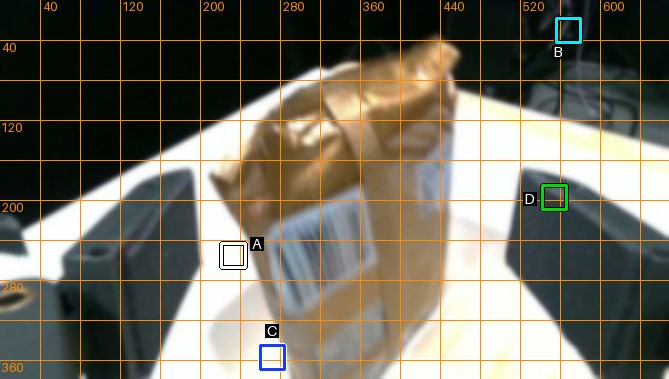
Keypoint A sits 34.9 cm from the camera.
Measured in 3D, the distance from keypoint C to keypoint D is 22.9 cm.
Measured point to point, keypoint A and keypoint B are 181.2 cm apart.
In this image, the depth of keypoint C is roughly 27.9 cm.
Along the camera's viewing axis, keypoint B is 173.2 cm out.
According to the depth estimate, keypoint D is 9.1 cm from the camera.
